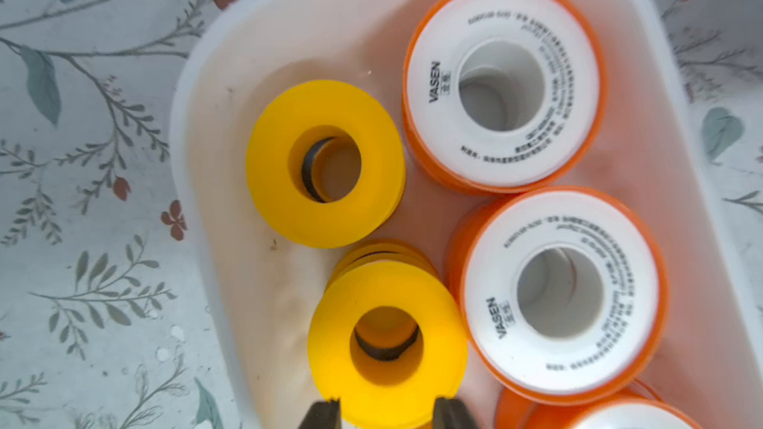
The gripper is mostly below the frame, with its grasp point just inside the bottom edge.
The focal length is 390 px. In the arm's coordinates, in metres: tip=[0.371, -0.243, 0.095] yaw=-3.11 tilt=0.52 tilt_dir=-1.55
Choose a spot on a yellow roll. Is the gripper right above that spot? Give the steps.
Yellow roll: pixel (325, 109)
Spot straight below the gripper: (398, 344)
Error right in the image ≈ -0.025 m
Error up in the image ≈ 0.082 m
Image right, in the arm's axes = (cos(yaw), sin(yaw)) = (cos(-3.11), sin(-3.11)) = (-1.000, -0.032)
Image up, in the arm's axes = (-sin(yaw), cos(yaw)) = (0.032, -1.000)
Move = error right · image right + error up · image up = -0.025 · (-1.000, -0.032) + 0.082 · (0.032, -1.000) = (0.028, -0.081) m
Target = tip + move = (0.371, -0.243) + (0.028, -0.081) = (0.399, -0.324) m
Length of the move = √(0.028² + (-0.081)²) = 0.086 m
Lined up (within 0.02 m)? 0.086 ≥ 0.02, so no
